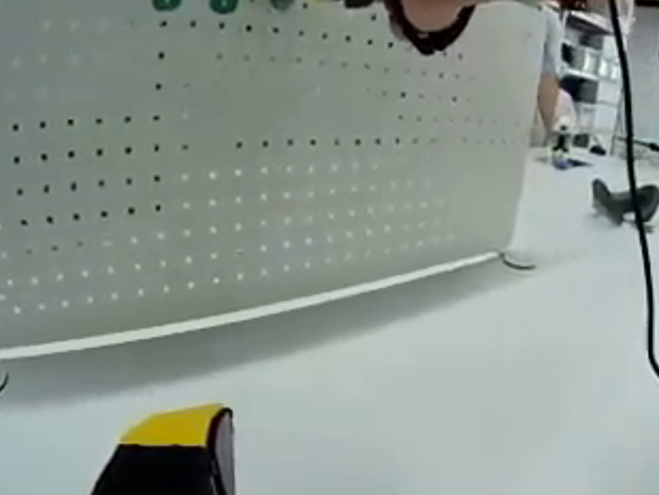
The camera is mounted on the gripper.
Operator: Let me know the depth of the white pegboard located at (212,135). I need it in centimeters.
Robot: 38.1 cm.
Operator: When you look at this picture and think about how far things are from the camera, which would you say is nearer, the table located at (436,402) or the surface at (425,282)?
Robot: The table located at (436,402).
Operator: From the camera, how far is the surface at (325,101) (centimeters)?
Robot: 42.1 cm.
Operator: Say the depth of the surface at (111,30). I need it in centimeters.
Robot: 30.4 cm.
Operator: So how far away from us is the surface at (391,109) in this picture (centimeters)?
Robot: 46.1 cm.
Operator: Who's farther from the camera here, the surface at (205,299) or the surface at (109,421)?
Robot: The surface at (205,299).
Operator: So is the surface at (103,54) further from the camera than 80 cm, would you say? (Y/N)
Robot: N.
